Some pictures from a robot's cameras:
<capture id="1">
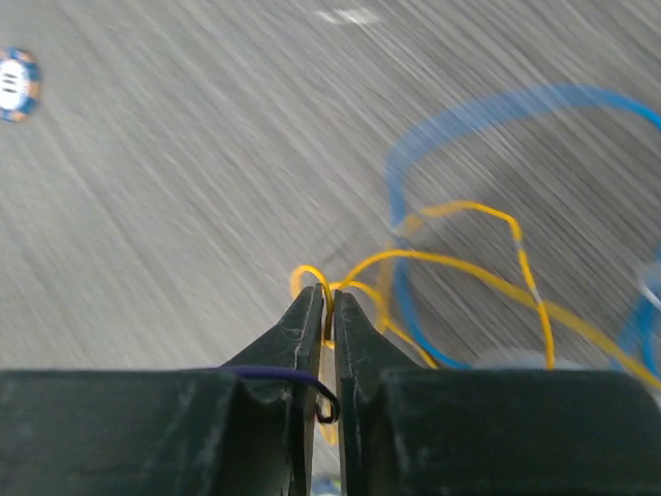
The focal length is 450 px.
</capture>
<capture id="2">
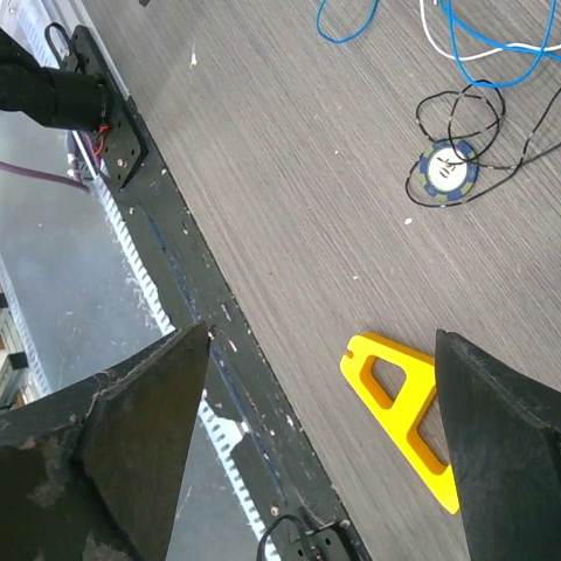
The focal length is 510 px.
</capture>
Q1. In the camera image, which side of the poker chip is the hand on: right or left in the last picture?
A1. Left

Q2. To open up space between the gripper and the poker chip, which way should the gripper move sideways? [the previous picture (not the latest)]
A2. Right

